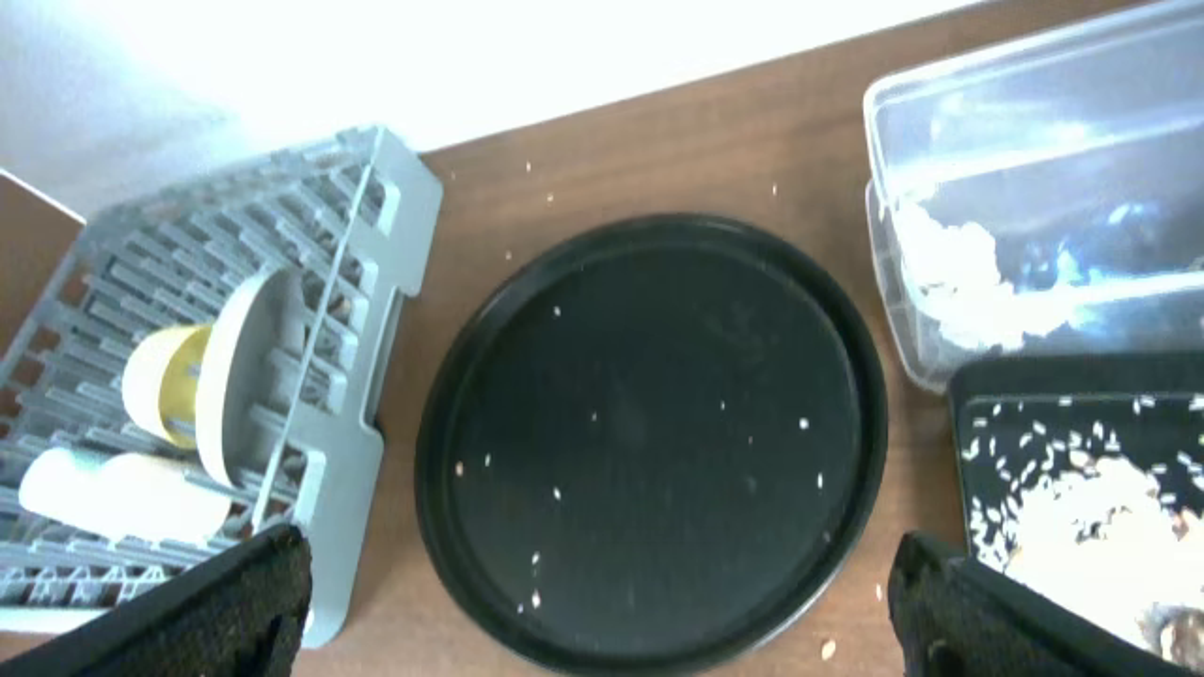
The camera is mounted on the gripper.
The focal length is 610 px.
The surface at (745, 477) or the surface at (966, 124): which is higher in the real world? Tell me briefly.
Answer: The one that's higher is the surface at (966, 124).
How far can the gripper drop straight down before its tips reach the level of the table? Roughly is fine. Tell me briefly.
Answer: To bring its tips level with the table, the hand must descend 328 millimeters.
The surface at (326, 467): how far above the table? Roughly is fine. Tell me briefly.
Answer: Measured up from the table, the surface at (326, 467) is at 57 millimeters.
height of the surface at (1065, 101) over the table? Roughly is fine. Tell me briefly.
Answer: Relative to the table, the height of the surface at (1065, 101) is 40 millimeters.
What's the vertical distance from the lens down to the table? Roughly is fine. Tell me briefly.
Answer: The lens's height over the table is 420 millimeters.
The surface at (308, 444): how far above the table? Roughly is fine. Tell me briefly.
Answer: Relative to the table, the height of the surface at (308, 444) is 79 millimeters.
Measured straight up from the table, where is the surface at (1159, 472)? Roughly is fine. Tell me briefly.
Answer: The surface at (1159, 472) is 0 millimeters above the table.
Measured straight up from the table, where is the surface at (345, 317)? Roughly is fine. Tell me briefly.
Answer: Measured up from the table, the surface at (345, 317) is at 68 millimeters.
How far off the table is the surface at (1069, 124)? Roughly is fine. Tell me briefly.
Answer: Measured up from the table, the surface at (1069, 124) is at 16 millimeters.
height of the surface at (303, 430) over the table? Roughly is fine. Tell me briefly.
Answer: The surface at (303, 430) is 87 millimeters above the table.
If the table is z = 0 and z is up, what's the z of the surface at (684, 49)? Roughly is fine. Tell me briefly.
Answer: The surface at (684, 49) is 31 millimeters above the table.
